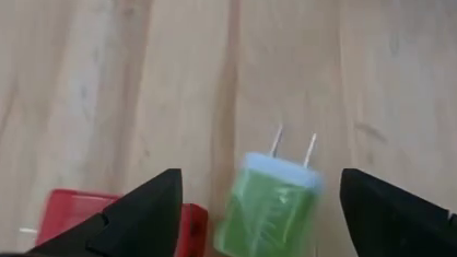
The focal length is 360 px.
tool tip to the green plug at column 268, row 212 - 0.009 meters
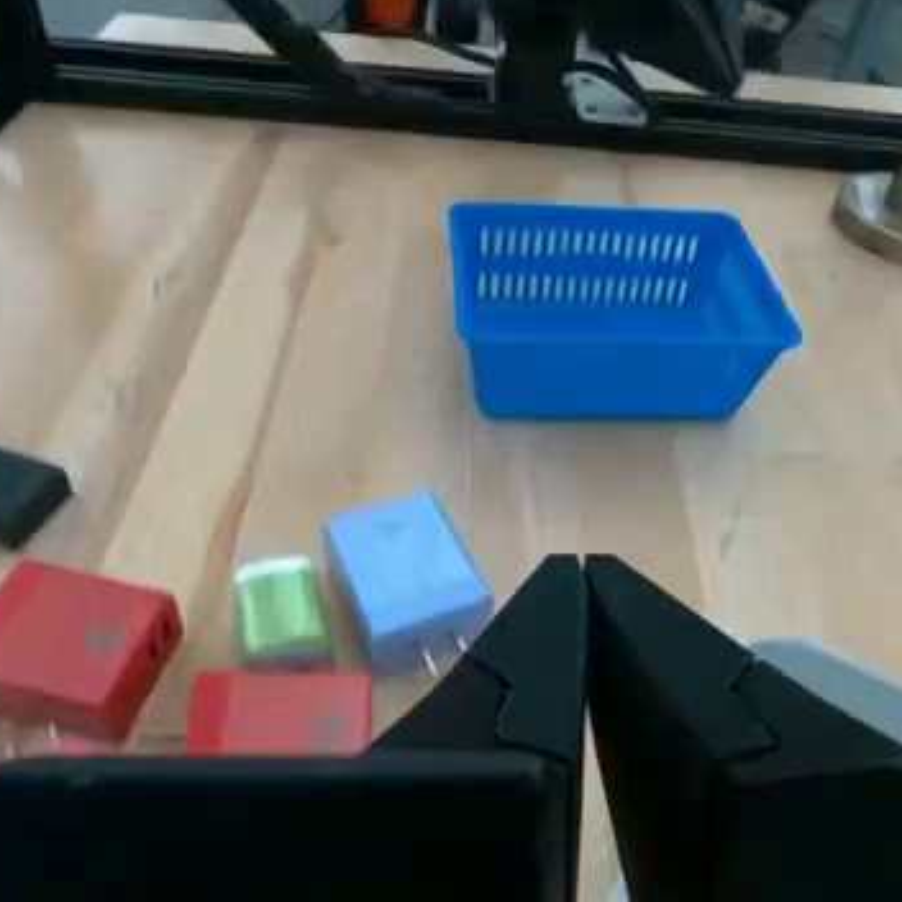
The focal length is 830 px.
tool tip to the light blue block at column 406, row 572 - 0.187 meters
